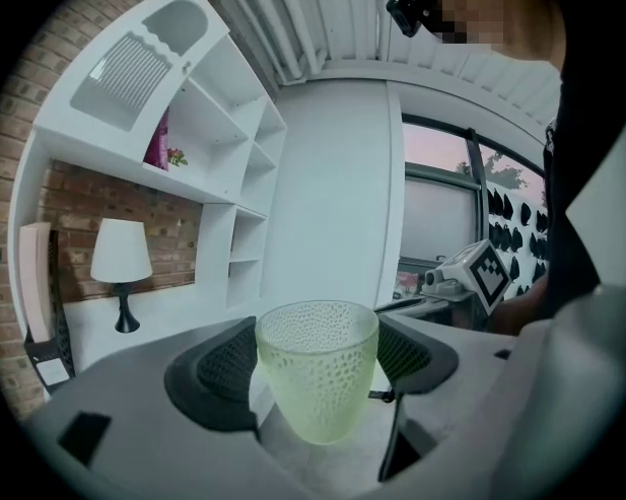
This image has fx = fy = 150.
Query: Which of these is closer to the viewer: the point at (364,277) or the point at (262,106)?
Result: The point at (262,106)
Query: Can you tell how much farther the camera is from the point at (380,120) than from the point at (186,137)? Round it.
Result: Approx. 43cm
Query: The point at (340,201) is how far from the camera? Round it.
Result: Approx. 95cm
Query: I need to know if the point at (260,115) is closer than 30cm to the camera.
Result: No
